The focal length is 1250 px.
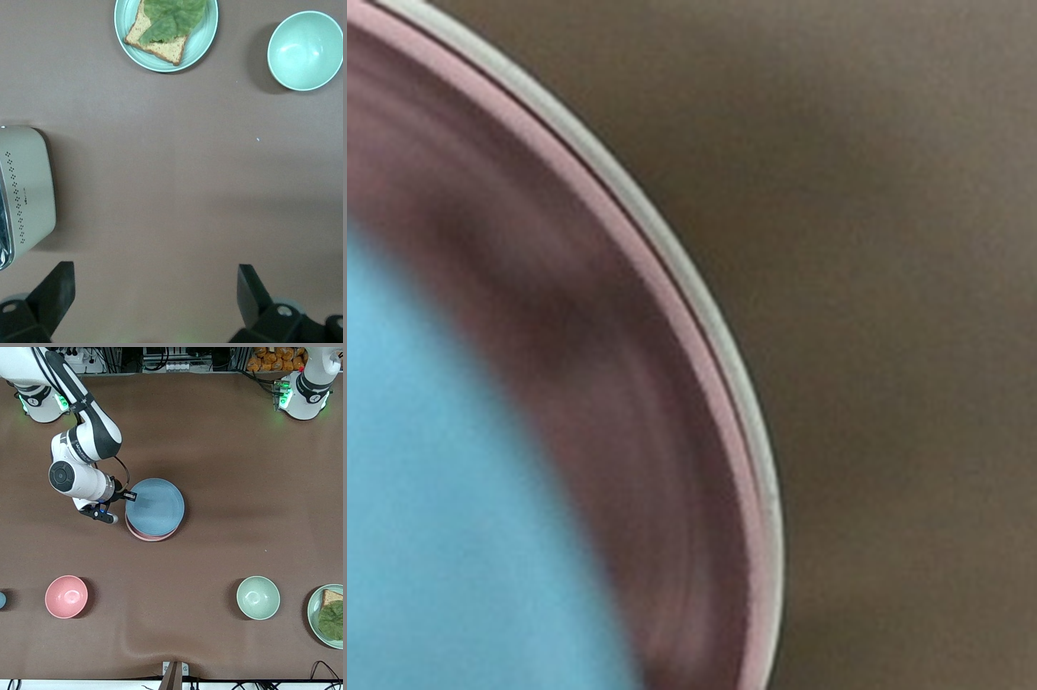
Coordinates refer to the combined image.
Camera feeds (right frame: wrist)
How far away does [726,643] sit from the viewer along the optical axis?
0.188m

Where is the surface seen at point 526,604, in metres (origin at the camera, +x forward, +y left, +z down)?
(0.168, 0.023, 0.036)

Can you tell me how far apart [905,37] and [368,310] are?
8.6cm

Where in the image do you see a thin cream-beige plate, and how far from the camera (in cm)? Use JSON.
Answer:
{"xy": [744, 498], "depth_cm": 17.8}

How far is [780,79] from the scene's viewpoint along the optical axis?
0.190m

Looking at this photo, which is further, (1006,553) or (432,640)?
(1006,553)

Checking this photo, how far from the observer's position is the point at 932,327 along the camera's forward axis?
0.201 m

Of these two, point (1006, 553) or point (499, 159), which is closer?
point (499, 159)

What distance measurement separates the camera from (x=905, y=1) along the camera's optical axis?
0.601 ft

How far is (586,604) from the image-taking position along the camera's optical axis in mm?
164

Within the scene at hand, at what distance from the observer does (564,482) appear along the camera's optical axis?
0.193m

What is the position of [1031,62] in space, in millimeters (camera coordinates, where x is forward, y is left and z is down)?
(183, -49, -41)

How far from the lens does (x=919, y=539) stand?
216 millimetres

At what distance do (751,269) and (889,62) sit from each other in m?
0.038

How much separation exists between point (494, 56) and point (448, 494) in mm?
64

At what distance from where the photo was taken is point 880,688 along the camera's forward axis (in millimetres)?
229

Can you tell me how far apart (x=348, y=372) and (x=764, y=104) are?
74 mm
